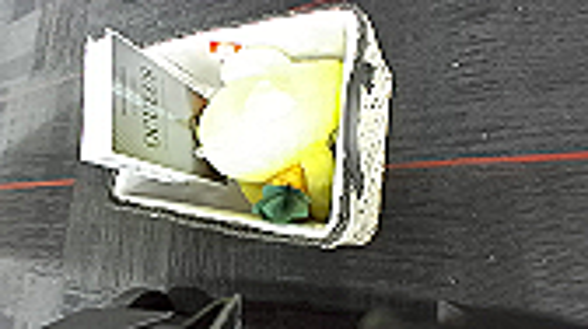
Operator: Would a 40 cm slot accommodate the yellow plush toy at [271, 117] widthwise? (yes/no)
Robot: yes
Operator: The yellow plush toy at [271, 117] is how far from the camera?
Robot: Its depth is about 370 mm.
